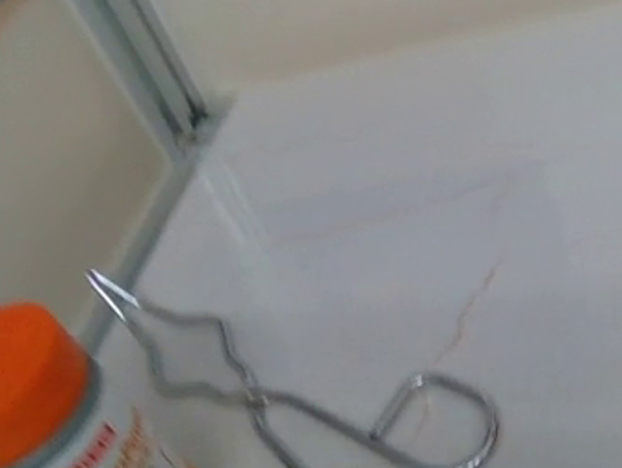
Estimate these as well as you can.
**Question:** Of the two, the spot at pixel [275, 385] and the orange-capped bottle located at [56, 454], which one is farther back? Answer in a sentence.
**Answer:** Of the spot at pixel [275, 385] and the orange-capped bottle located at [56, 454], the one farther from the camera is the spot at pixel [275, 385].

**Question:** Give me the depth of the spot at pixel [543, 234]. Answer in a sentence.
**Answer:** Looking through the camera, the spot at pixel [543, 234] is about 32.9 cm away.

**Question:** distance from the spot at pixel [543, 234] to the orange-capped bottle located at [56, 454]? Answer in a sentence.
**Answer:** The direct distance between the spot at pixel [543, 234] and the orange-capped bottle located at [56, 454] works out to 22.2 cm.

**Question:** So which is further, the spot at pixel [546, 103] or the spot at pixel [205, 114]? Answer in a sentence.
**Answer:** Of the spot at pixel [546, 103] and the spot at pixel [205, 114], the more distant from the viewpoint is the spot at pixel [205, 114].

**Question:** If I'm looking through this camera, how far away is the spot at pixel [301, 220]? Answer in a sentence.
**Answer:** The spot at pixel [301, 220] has a depth from the camera of 40.9 cm.

**Question:** Give the depth of the spot at pixel [244, 205] relative to the camera. Answer in a sentence.
**Answer:** Along the camera's viewing axis, the spot at pixel [244, 205] is 44.3 cm out.

**Question:** what depth is the spot at pixel [314, 353] at
Answer in a sentence.
**Answer:** From the viewpoint of this photo, the spot at pixel [314, 353] is 32.8 cm away.

**Question:** what's the real distance the spot at pixel [546, 103] to the spot at pixel [275, 385]
Answer in a sentence.
**Answer:** Going straight from the spot at pixel [546, 103] to the spot at pixel [275, 385] covers 22.1 cm.

